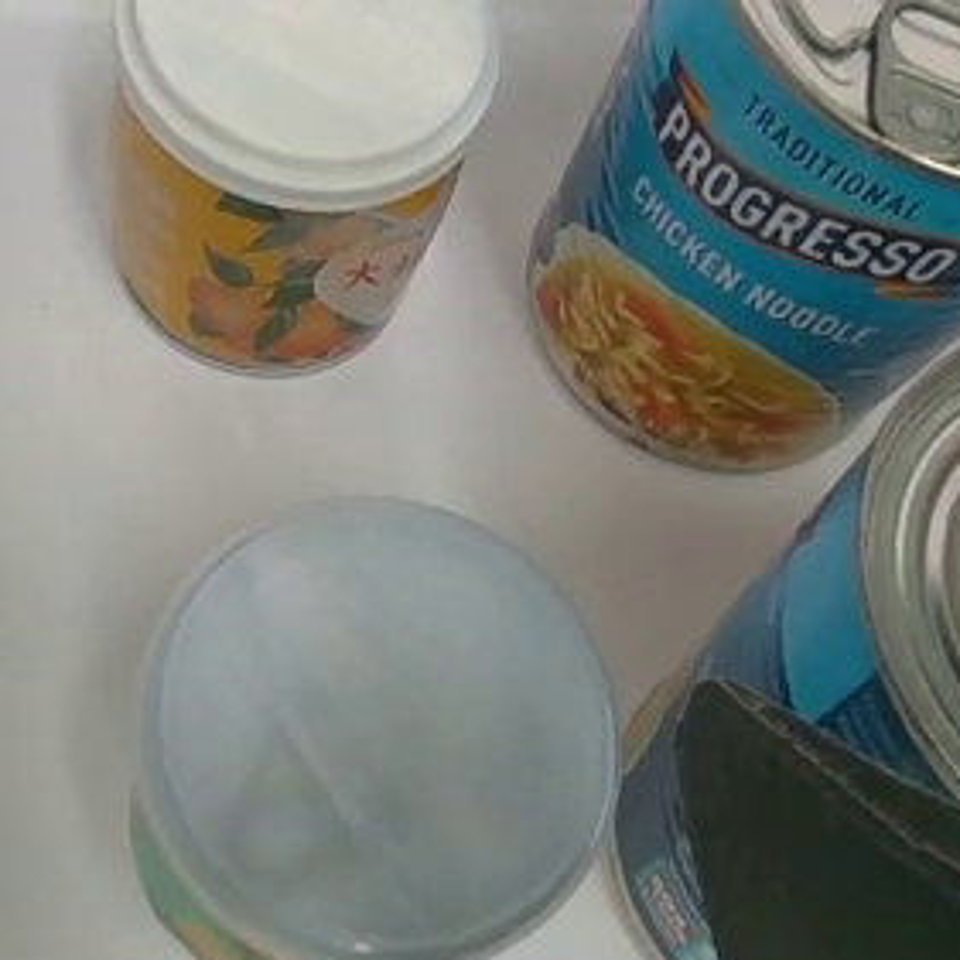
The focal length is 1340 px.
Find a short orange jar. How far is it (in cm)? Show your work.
Position in the image: (302, 124)
Endpoints: (117, 118), (476, 128)
Span in the image = √((476 − 117)² + (128 − 118)²) = 359 px
Actual span ≈ 6.1 cm
Distance = focal length × actual span ÷ span in the image = 1340 × 6.1 ÷ 359 = 22.8 cm
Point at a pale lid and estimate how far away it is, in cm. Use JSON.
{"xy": [374, 743], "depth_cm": 18.2}
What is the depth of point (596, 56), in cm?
31.8
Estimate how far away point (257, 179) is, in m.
0.218
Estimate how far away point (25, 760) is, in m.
0.239
